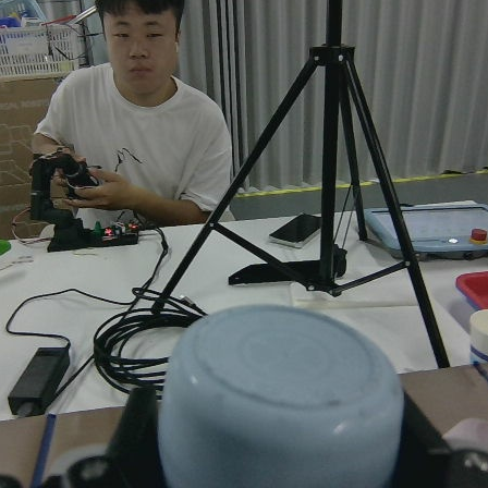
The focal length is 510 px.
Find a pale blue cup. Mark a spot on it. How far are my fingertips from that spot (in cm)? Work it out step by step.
Where the fingertips would meet: at (264, 409), depth ≈ 16.0 cm
Pale blue cup: at (282, 400), depth ≈ 10.7 cm
Forward = object depth − fingertip depth = 10.7 − 16.0 = -5.3 cm
Right of the fingertips ≈ 0.0 cm
Down from the fingertips ≈ -2.1 cm
Total distance = √(forward² + right² + down²) = √((-5.3)² + 0.0² + (-2.1)²) = 5.7 cm
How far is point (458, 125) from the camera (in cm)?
362.4
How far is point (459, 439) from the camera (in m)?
0.490
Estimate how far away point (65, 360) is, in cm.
73.1
